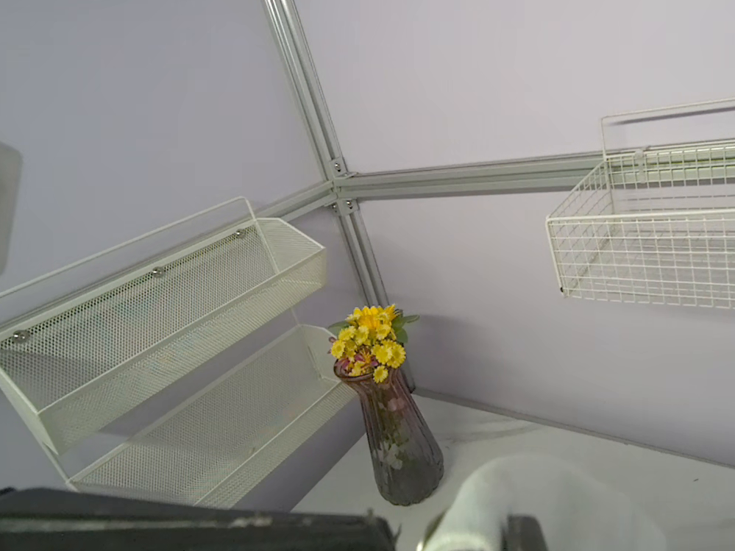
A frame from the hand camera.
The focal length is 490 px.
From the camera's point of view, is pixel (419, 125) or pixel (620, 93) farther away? pixel (419, 125)
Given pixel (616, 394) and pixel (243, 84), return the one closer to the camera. pixel (616, 394)
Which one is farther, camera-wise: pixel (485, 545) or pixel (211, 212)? pixel (211, 212)
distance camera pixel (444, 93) 65.2 centimeters
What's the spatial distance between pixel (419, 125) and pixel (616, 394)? 46.3 centimeters
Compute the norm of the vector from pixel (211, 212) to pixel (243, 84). 18.3 centimeters
